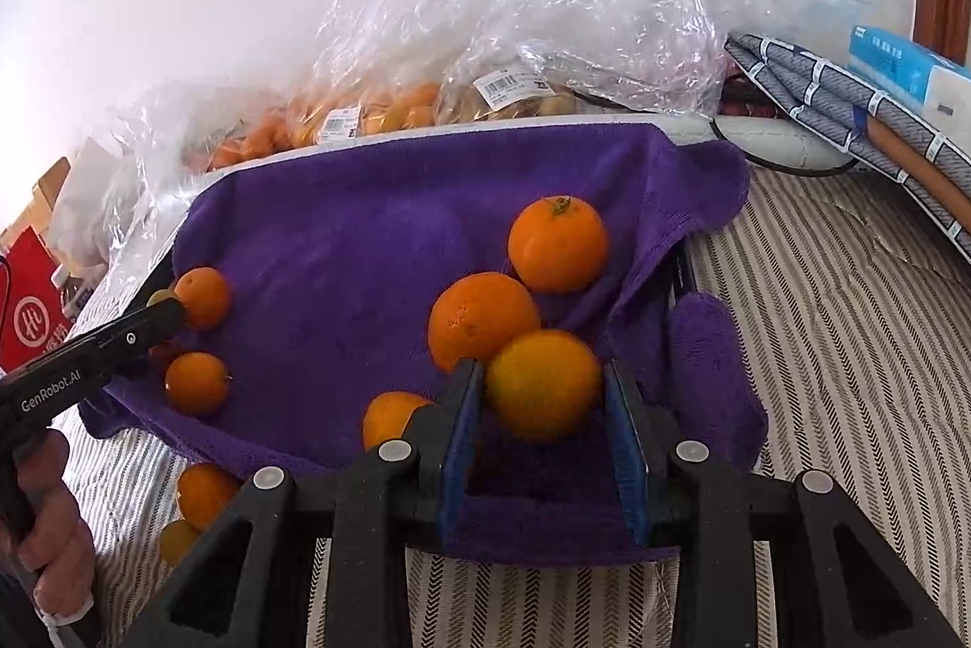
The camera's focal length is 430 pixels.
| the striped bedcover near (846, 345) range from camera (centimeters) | 15 |
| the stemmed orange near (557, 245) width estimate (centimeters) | 4 |
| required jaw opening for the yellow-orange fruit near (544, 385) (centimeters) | 3 |
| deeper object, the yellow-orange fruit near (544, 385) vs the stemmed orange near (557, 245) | stemmed orange |
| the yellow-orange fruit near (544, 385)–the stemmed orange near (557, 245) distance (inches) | 3 |
